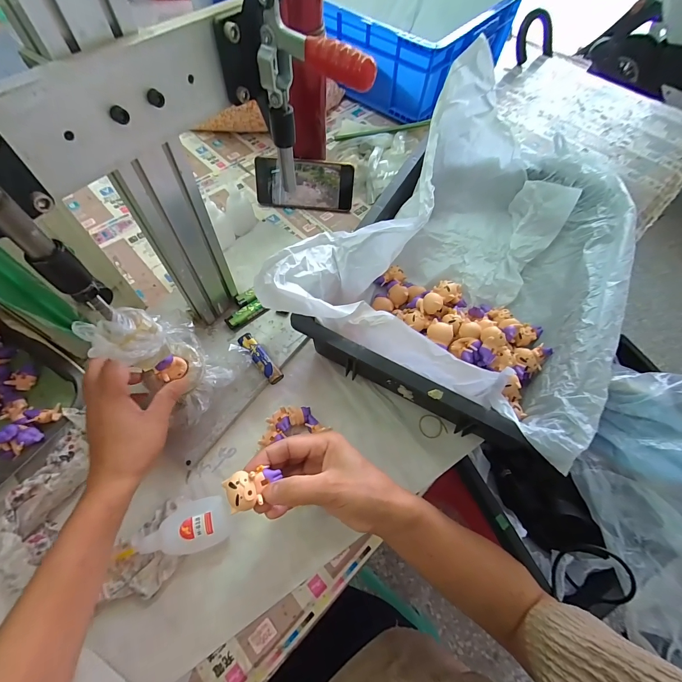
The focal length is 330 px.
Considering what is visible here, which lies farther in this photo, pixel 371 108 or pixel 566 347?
pixel 371 108

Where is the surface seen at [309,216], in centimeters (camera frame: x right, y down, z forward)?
(-5.4, -21.7, 57.4)

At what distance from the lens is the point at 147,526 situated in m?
0.339

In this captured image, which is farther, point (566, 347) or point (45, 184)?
point (566, 347)

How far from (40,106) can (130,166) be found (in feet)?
0.229

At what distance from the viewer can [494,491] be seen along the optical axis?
577 millimetres

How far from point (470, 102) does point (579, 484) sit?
0.601 meters

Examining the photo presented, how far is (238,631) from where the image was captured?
31.0 centimetres

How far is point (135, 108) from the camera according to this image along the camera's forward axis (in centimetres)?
22.8

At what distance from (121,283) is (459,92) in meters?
0.528

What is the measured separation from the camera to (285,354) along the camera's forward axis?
0.438m

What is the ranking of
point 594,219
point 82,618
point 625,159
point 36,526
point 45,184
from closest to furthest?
point 45,184 < point 82,618 < point 36,526 < point 594,219 < point 625,159

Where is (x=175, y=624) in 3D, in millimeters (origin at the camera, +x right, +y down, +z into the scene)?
(-155, 267, 309)

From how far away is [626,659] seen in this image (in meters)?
0.214

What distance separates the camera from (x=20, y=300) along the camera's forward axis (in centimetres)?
31.1

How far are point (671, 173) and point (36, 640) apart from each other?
111.8cm

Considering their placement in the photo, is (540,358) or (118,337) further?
(540,358)

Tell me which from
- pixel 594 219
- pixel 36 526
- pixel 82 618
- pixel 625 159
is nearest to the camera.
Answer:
pixel 82 618

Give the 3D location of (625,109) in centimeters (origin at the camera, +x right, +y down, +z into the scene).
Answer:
(67.3, -54.8, 77.5)

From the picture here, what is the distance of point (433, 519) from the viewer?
0.300 meters

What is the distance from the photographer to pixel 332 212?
583 millimetres

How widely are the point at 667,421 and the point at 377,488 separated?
0.535 meters

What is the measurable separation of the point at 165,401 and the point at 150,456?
57 millimetres
